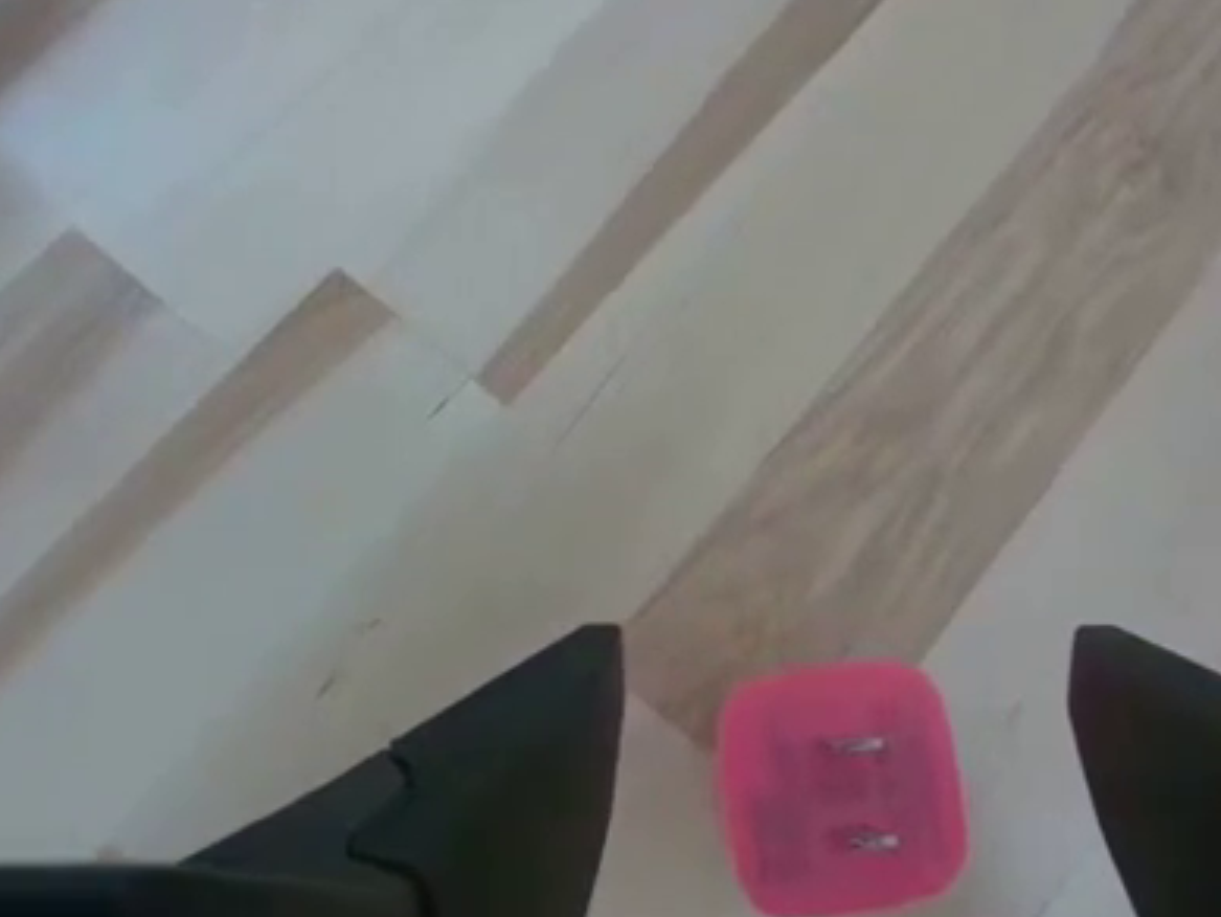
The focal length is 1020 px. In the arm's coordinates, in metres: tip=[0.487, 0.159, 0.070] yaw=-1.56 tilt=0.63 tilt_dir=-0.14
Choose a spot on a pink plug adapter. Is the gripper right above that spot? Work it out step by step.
Pink plug adapter: pixel (836, 789)
Going straight down, the gripper lands at: (796, 686)
Error right in the picture ≈ 0.006 m
Error up in the picture ≈ -0.014 m
Picture right, in the arm's axes = (cos(yaw), sin(yaw)) = (cos(-1.56), sin(-1.56)) = (0.011, -1.000)
Picture up, in the arm's axes = (-sin(yaw), cos(yaw)) = (1.000, 0.011)
Move = error right * picture right + error up * picture up = 0.006 * (0.011, -1.000) + (-0.014) * (1.000, 0.011) = (-0.014, -0.006) m
New position = tip + move = (0.487, 0.159) + (-0.014, -0.006) = (0.473, 0.153) m
Distance to move = sqrt((-0.014)^2 + (-0.006)^2) = 0.015 m
Lined up (within 0.02 m)? 0.015 < 0.02, so yes
